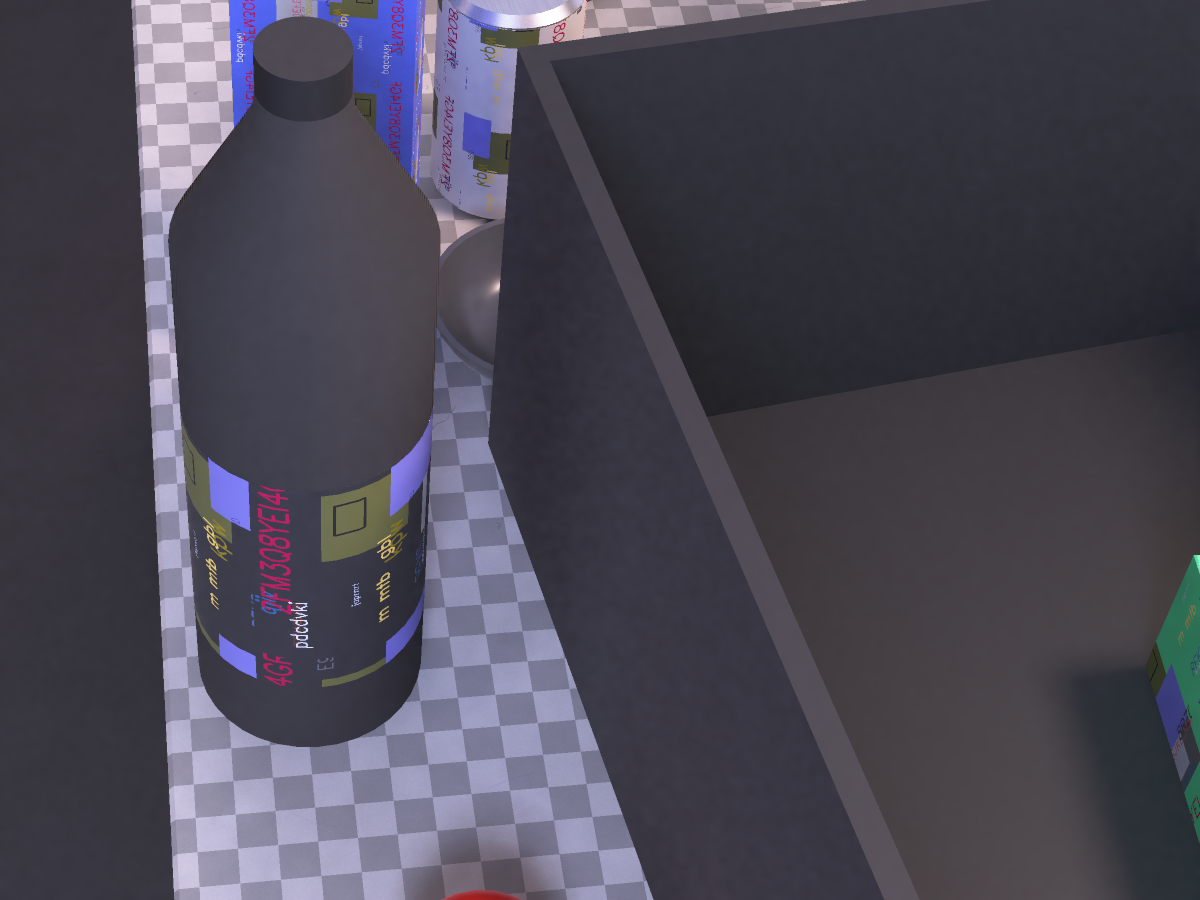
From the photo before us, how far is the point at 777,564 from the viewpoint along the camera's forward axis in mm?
1005

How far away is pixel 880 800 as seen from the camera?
0.93m

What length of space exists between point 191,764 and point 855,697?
0.862 feet

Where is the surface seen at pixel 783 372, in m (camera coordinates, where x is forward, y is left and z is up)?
(1.048, -0.080, 0.034)

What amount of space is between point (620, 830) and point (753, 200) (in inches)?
9.97

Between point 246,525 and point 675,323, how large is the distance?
241 millimetres

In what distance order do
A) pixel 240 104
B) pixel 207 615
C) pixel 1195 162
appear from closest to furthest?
pixel 207 615 → pixel 240 104 → pixel 1195 162

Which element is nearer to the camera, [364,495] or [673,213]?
[364,495]

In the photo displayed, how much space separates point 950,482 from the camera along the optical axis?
1043mm

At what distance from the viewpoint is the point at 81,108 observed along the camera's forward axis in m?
2.30

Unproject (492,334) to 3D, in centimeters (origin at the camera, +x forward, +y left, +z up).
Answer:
(107.6, 4.8, 5.2)

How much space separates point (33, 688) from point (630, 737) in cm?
107.8

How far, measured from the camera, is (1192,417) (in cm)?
108.0

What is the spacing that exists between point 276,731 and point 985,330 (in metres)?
0.37

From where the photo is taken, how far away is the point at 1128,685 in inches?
38.57

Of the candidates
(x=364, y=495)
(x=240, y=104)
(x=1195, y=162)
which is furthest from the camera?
(x=1195, y=162)

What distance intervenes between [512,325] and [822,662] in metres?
0.18

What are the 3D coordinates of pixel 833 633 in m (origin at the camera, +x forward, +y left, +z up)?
(0.984, -0.095, -0.075)

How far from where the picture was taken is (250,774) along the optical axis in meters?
0.92

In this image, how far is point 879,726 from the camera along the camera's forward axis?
3.137ft

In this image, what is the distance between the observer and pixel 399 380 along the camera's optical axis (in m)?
0.79

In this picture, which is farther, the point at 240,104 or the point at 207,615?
the point at 240,104
